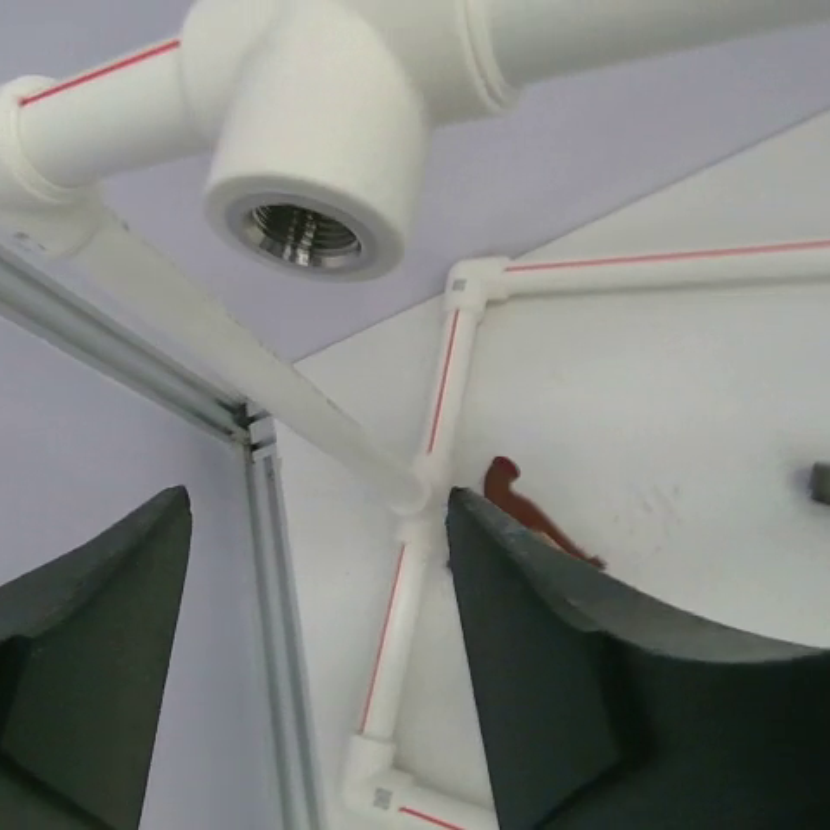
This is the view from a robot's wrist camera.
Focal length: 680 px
**what's the side-to-side gap from the fingers to the white pipe at column 120, row 260
In millimetres, please.**
72 mm to the left

**How far ahead of the fingertips is the white pipe at column 120, row 260, measured along the gripper's pointing direction? In millimetres, please.**
116 mm

